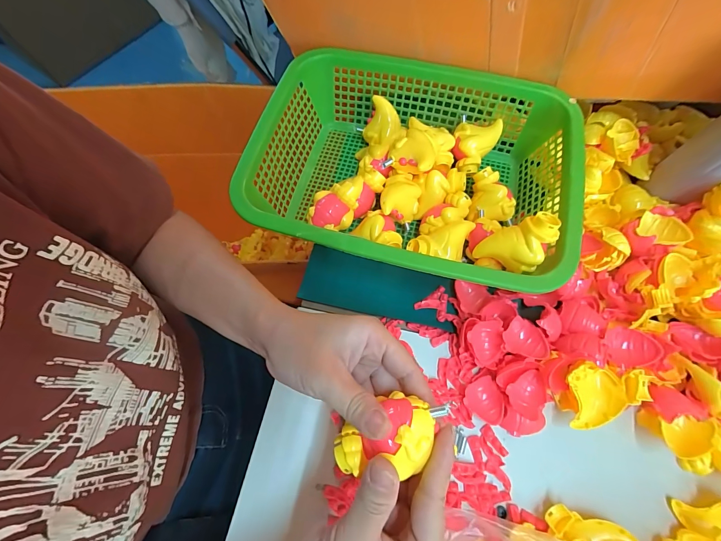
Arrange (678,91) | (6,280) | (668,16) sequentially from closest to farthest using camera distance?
(6,280)
(668,16)
(678,91)

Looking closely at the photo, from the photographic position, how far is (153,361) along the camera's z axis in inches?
10.10

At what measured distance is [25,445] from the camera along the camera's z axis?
0.187 metres

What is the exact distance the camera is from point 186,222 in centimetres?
31.1

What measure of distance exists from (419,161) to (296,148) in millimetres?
176

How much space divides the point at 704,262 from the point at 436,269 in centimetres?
29.3

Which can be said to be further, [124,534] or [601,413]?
[601,413]

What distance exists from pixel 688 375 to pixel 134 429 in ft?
1.694

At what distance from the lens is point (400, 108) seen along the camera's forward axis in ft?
1.445

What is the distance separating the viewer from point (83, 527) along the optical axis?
0.199 meters

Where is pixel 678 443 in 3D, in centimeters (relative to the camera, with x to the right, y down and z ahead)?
(28.9, 15.7, 29.3)

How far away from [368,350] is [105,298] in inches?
7.13

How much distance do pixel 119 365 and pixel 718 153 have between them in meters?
0.577

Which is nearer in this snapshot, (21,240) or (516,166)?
(21,240)

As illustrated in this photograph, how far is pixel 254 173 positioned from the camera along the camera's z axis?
1.143 feet

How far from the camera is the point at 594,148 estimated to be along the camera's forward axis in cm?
39.6

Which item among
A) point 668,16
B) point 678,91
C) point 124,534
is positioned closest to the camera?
point 124,534

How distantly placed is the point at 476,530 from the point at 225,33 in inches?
34.85

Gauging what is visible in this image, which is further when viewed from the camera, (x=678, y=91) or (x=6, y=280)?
(x=678, y=91)

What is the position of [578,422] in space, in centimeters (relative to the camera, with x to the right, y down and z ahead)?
(20.5, 14.2, 30.3)

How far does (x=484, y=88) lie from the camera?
15.51 inches

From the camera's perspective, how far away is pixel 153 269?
0.279 m

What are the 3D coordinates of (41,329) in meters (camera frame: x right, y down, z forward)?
(-0.187, 0.035, 0.189)
